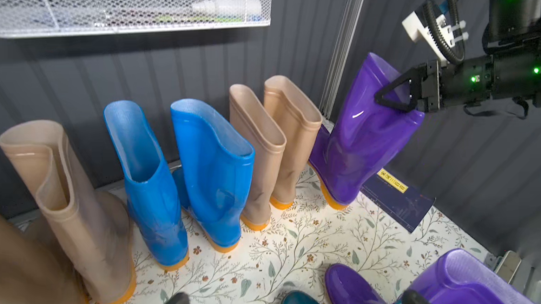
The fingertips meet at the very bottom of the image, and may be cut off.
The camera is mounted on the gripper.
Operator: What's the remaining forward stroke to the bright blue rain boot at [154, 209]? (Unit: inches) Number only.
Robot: 7.5
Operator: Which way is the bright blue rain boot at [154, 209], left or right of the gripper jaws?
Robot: left
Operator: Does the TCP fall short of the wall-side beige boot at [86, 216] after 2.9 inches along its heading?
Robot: Yes.
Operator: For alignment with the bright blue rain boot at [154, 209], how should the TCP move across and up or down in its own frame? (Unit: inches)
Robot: 7.1 to the left and 3.8 down
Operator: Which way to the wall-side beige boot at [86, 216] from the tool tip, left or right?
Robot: left
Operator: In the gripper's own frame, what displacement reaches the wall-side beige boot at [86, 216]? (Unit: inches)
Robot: 9.2 to the left, 3.0 down and 6.0 forward
